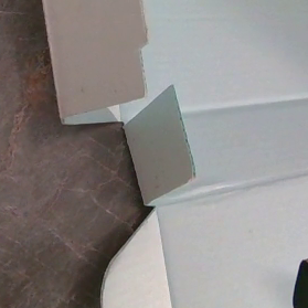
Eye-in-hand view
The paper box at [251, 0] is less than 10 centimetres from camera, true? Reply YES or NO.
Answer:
NO
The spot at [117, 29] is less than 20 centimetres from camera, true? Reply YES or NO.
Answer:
YES
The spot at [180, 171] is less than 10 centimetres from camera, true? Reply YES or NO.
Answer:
NO
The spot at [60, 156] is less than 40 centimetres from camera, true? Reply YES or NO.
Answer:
YES
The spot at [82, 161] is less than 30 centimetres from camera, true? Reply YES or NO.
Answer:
YES
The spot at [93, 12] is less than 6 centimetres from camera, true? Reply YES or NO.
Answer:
NO
